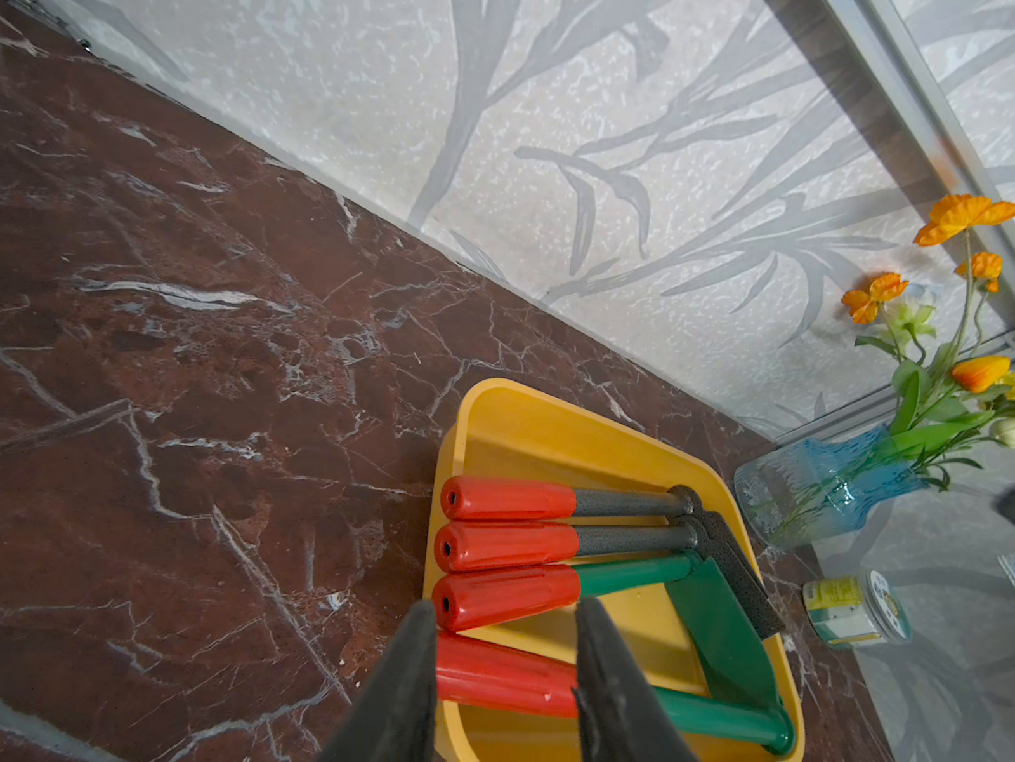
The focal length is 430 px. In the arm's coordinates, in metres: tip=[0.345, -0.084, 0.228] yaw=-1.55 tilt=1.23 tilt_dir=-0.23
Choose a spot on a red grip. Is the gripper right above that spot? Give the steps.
Red grip: pixel (478, 599)
Spot straight below the gripper: (282, 700)
Offset right in the picture ≈ 0.065 m
Offset up in the picture ≈ 0.038 m
Picture right, in the arm's axes = (cos(yaw), sin(yaw)) = (cos(-1.55), sin(-1.55)) = (0.021, -1.000)
Picture up, in the arm's axes = (-sin(yaw), cos(yaw)) = (1.000, 0.021)
Move = offset right × picture right + offset up × picture up = 0.065 × (0.021, -1.000) + 0.038 × (1.000, 0.021) = (0.039, -0.064) m
New position = tip + move = (0.345, -0.084) + (0.039, -0.064) = (0.384, -0.148) m
Length of the move = √(0.039² + (-0.064)²) = 0.075 m
Lined up (within 0.02 m)? 0.075 ≥ 0.02, so no
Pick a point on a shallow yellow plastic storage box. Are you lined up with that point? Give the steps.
Shallow yellow plastic storage box: pixel (520, 435)
Spot straight below the gripper: (282, 700)
Offset right in the picture ≈ 0.145 m
Offset up in the picture ≈ 0.196 m
Picture right, in the arm's axes = (cos(yaw), sin(yaw)) = (cos(-1.55), sin(-1.55)) = (0.021, -1.000)
Picture up, in the arm's axes = (-sin(yaw), cos(yaw)) = (1.000, 0.021)
Move = offset right × picture right + offset up × picture up = 0.145 × (0.021, -1.000) + 0.196 × (1.000, 0.021) = (0.199, -0.141) m
New position = tip + move = (0.345, -0.084) + (0.199, -0.141) = (0.544, -0.225) m
Length of the move = √(0.199² + (-0.141)²) = 0.244 m
Lined up (within 0.02 m)? 0.244 ≥ 0.02, so no
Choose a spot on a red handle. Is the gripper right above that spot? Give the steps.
Red handle: pixel (478, 546)
Spot straight below the gripper: (282, 700)
Offset right in the picture ≈ 0.062 m
Offset up in the picture ≈ 0.062 m
Picture right, in the arm's axes = (cos(yaw), sin(yaw)) = (cos(-1.55), sin(-1.55)) = (0.021, -1.000)
Picture up, in the arm's axes = (-sin(yaw), cos(yaw)) = (1.000, 0.021)
Move = offset right × picture right + offset up × picture up = 0.062 × (0.021, -1.000) + 0.062 × (1.000, 0.021) = (0.063, -0.061) m
New position = tip + move = (0.345, -0.084) + (0.063, -0.061) = (0.408, -0.145) m
Length of the move = √(0.063² + (-0.061)²) = 0.088 m
Lined up (within 0.02 m)? 0.088 ≥ 0.02, so no
